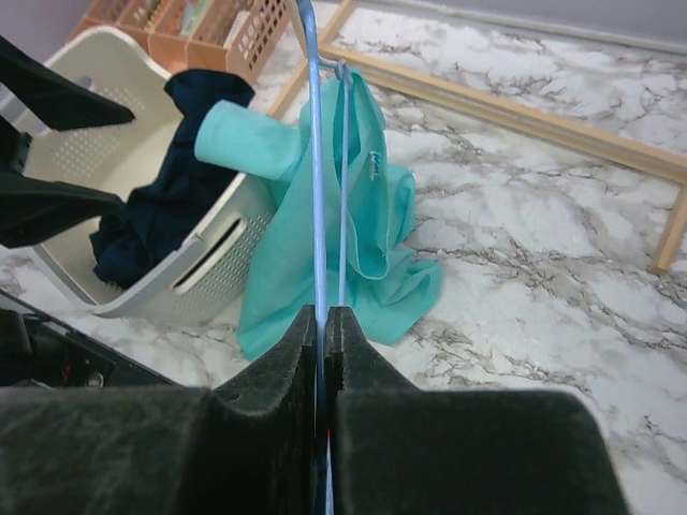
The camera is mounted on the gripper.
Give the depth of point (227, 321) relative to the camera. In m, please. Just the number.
0.614
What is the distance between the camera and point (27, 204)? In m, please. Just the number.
0.286
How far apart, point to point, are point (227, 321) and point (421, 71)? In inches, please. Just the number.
19.8
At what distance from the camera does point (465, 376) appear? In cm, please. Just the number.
53.1
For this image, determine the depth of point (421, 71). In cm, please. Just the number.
68.9
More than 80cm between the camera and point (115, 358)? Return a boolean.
false
